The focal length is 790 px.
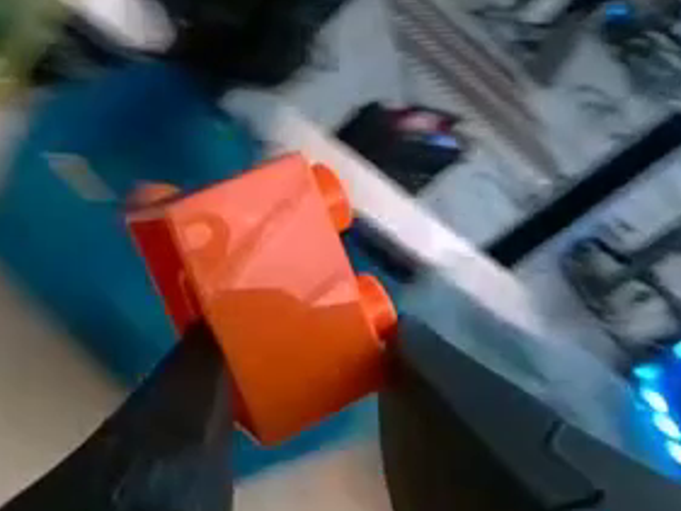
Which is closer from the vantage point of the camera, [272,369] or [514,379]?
[272,369]

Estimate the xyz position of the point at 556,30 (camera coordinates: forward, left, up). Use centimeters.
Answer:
(504.2, -129.4, 138.7)

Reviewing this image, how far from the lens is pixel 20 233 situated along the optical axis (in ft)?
1.029

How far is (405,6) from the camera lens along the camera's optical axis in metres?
4.490

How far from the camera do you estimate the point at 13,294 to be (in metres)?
0.317

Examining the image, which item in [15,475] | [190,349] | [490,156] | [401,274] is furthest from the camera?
[490,156]

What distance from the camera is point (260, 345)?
0.094 meters

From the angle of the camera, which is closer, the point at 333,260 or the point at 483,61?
the point at 333,260

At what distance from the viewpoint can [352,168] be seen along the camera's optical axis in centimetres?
65.4

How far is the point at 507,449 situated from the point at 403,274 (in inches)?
19.49

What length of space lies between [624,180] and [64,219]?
2.612 metres

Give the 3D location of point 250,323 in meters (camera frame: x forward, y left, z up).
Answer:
(0.094, 0.011, -0.008)

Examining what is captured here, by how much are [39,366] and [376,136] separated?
6.639 feet

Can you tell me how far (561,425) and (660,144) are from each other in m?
2.755

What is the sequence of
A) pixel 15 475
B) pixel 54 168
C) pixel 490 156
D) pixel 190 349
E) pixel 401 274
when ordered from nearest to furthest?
1. pixel 190 349
2. pixel 15 475
3. pixel 54 168
4. pixel 401 274
5. pixel 490 156

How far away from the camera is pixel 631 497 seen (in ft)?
0.215

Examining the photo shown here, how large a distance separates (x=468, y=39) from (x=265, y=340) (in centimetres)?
502.0

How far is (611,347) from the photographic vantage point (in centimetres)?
366.2

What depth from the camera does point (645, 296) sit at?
3942 mm

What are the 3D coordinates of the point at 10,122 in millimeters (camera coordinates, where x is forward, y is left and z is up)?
(380, 168, 68)

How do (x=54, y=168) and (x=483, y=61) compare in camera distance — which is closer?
(x=54, y=168)

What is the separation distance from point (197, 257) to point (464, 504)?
0.041 metres

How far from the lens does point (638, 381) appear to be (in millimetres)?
3296
